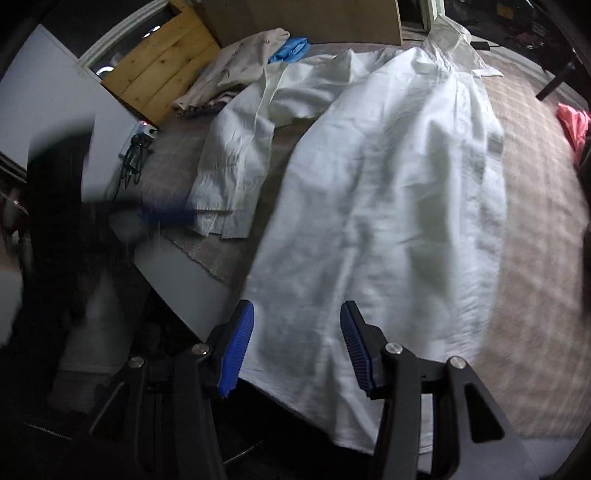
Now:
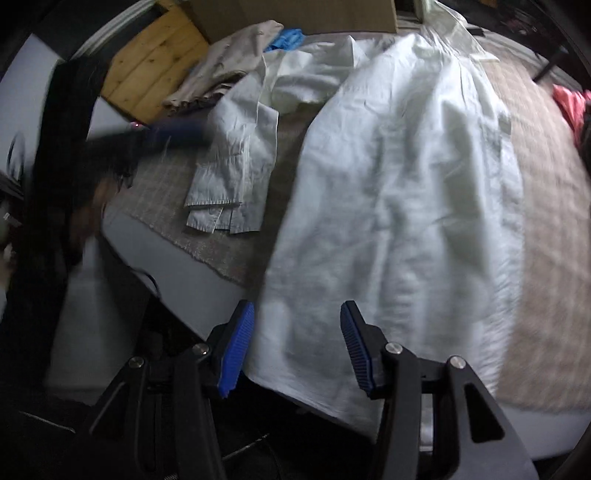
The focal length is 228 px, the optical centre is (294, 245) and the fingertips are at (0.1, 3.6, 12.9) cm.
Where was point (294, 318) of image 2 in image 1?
[267, 319]
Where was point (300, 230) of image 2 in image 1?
[278, 241]
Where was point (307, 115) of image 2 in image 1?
[301, 129]
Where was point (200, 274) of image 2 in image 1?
[194, 273]
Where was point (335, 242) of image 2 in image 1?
[307, 254]
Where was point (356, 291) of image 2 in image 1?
[321, 300]
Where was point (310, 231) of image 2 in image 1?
[287, 243]
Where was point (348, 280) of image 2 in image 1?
[316, 290]
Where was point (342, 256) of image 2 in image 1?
[312, 268]
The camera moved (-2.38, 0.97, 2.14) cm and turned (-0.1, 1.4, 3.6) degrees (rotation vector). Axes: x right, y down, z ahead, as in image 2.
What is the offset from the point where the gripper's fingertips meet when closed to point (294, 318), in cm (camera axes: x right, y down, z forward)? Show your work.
In image 1: (267, 319)
Lens distortion: small
With the camera's turn undone = (267, 319) rotated by (0.1, -1.4, -3.6) degrees = (266, 321)
Shift in x = 266 − 294 = -28 px
Pixels from centre = 266 − 294 = -28 px
Depth = (focal length × move right − pixels from centre × move ahead) ÷ shift = (228 × (-2.38) − (-28) × 2.14) ÷ (-28) = (-542.64 − (-59.92)) ÷ (-28) = -482.72 ÷ (-28) = 17.2 cm
Right of the camera ≈ 0.0 cm
Down from the camera ≈ 5.7 cm
Offset = (right, down, depth) − fingertips = (0.0, 5.7, 17.2) − (0.1, 3.6, 12.9) = (-0.1, 2.1, 4.3) cm
Between the fingers? no
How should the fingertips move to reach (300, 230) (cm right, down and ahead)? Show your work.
In image 1: (278, 241)
Lens distortion: small
With the camera's turn undone = (278, 241) rotated by (0.1, -1.4, -3.6) degrees = (272, 242)
Shift in x = 272 − 300 = -28 px
Pixels from centre = 272 − 294 = -22 px
Depth = (focal length × move right − pixels from centre × move ahead) ÷ shift = (228 × (-2.38) − (-22) × 2.14) ÷ (-28) = (-542.64 − (-47.08)) ÷ (-28) = -495.56 ÷ (-28) = 17.7 cm
Right of the camera = (x − centre x) × depth ÷ focal length = (300 − 294) × 17.7 ÷ 228 = 0.5 cm
Down from the camera = (y − centre y) × depth ÷ focal length = (230 − 245) × 17.7 ÷ 228 = -1.2 cm
Offset = (right, down, depth) − fingertips = (0.5, -1.2, 17.7) − (0.1, 3.6, 12.9) = (0.4, -4.8, 4.8) cm
Between the fingers? no
